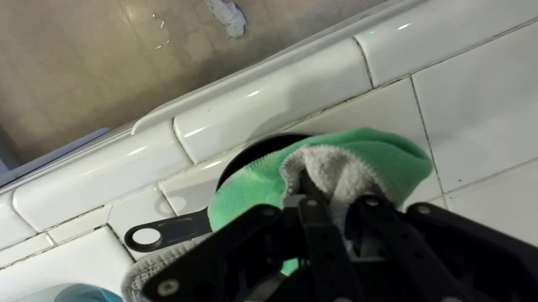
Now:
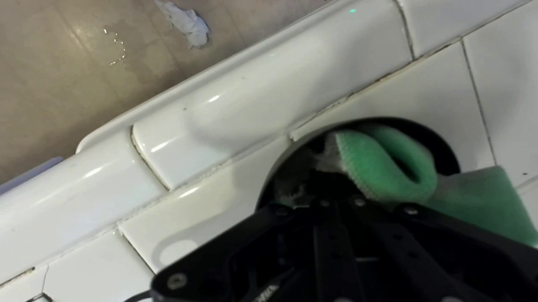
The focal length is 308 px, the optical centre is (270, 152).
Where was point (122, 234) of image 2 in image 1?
[161, 190]
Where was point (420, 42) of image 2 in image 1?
[377, 76]
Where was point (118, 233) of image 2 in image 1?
[158, 189]
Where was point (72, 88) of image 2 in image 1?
[121, 67]
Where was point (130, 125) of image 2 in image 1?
[172, 117]
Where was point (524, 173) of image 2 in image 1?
[459, 180]
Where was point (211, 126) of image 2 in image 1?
[225, 123]
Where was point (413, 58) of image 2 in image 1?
[372, 87]
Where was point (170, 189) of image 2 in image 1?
[194, 163]
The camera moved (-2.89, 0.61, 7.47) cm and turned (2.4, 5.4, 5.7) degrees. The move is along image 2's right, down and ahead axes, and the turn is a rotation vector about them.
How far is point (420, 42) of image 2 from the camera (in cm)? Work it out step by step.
In image 1: (377, 76)
Lens distortion: small
Without the rotation = (377, 76) rotated by (-2.4, -5.4, -5.7) degrees = (338, 83)
Shift in x = 338 - 420 = -82 px
Pixels from centre = 338 - 270 = 68 px
Depth = (focal length · move right - pixels from centre · move ahead) / shift = (308 · (-2.89) - 68 · 7.47) / (-82) = (-890.12 - 507.96) / (-82) = -1398.08 / (-82) = 17.0 cm
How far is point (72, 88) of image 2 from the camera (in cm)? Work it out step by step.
In image 1: (121, 67)
Lens distortion: small
Without the rotation = (121, 67) rotated by (-2.4, -5.4, -5.7) degrees = (78, 94)
Shift in x = 78 - 72 = 6 px, too small to triangulate
Depth ≈ 102.2 cm
